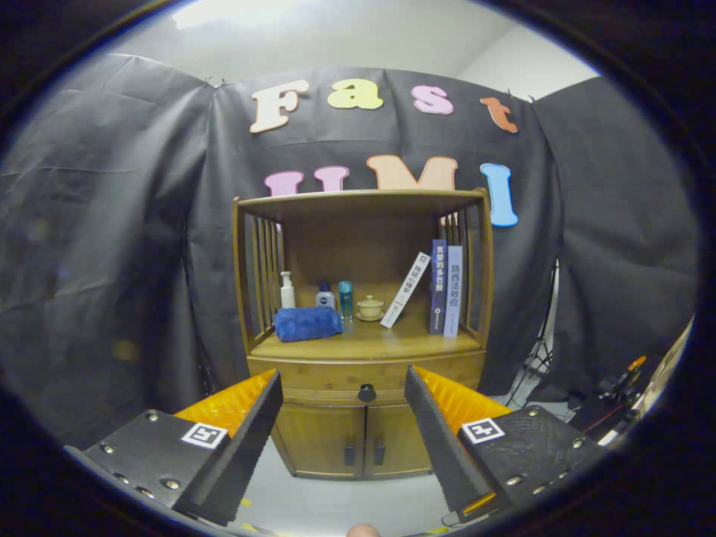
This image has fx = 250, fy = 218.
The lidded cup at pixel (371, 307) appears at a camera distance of 74.3 centimeters.
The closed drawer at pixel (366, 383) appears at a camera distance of 47.9 centimeters.
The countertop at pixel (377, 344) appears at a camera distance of 56.3 centimeters.
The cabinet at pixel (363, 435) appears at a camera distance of 49.2 centimeters.
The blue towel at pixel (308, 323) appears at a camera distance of 59.7 centimeters.
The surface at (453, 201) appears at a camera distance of 55.1 centimeters.
